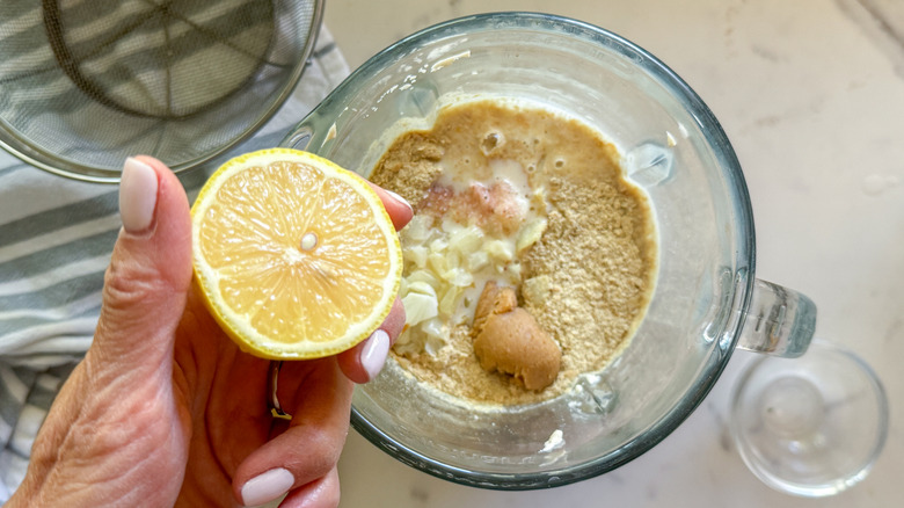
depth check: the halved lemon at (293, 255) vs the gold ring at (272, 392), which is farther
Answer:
the gold ring
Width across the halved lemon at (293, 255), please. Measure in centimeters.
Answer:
It measures about 5.6 cm.
